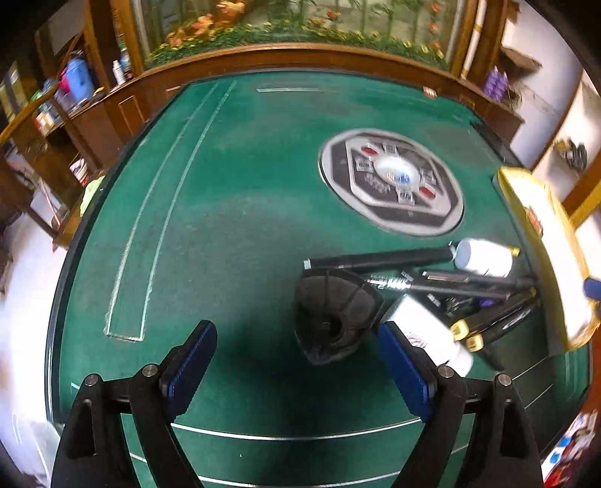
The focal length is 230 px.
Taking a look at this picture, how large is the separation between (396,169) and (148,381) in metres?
0.30

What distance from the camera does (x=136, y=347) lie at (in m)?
0.15

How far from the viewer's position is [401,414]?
127 millimetres

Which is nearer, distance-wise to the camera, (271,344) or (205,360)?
(205,360)

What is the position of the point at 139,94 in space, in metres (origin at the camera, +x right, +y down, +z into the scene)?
(-0.894, -0.934, 0.823)

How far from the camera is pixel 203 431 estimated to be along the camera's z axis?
12.0cm

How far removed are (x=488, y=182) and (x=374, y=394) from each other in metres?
0.35

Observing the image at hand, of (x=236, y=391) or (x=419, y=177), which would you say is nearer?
(x=236, y=391)

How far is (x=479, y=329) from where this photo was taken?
0.12 meters

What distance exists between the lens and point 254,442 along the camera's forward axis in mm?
119

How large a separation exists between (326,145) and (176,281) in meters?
0.23

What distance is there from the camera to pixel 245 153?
25.5 centimetres

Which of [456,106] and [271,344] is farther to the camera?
[456,106]

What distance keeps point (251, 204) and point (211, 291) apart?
0.09m

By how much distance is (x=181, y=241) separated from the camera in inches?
7.67

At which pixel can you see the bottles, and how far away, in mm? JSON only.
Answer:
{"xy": [425, 327], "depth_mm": 128}

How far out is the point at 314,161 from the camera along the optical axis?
24.7cm

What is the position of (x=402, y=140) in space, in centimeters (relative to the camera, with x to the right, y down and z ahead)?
(15.6, -17.4, 28.2)
